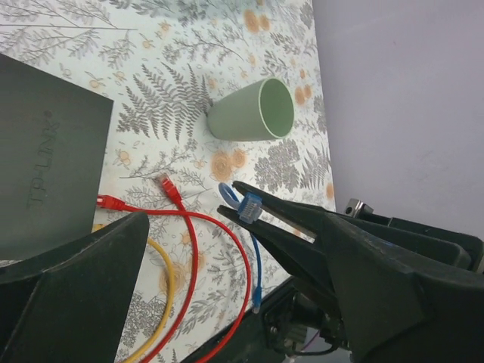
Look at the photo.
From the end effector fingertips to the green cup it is 22.3 cm.
